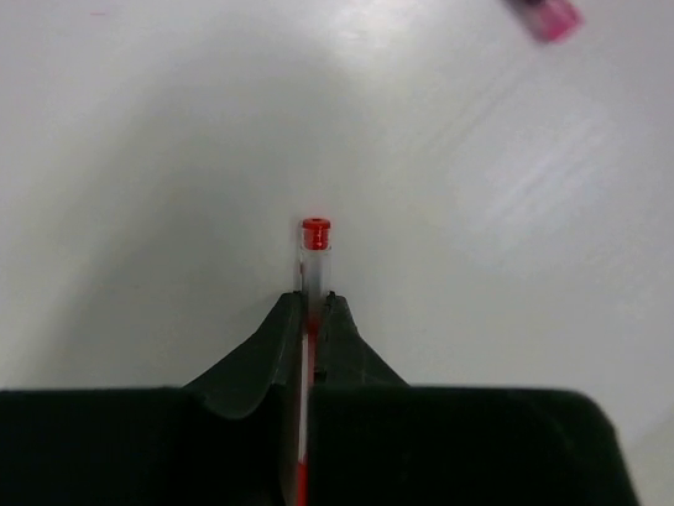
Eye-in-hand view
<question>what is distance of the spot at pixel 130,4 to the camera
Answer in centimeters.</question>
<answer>12.0 centimeters or so.</answer>
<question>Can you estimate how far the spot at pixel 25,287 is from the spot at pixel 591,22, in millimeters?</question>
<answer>Best guess: 178 millimeters.</answer>
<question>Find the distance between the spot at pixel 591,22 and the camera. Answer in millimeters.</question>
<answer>Depth: 131 millimeters.</answer>
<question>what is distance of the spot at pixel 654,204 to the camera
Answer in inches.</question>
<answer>That's 5.9 inches.</answer>
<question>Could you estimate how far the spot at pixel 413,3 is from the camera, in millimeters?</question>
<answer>126 millimeters.</answer>
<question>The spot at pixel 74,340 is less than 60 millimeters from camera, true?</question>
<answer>No</answer>
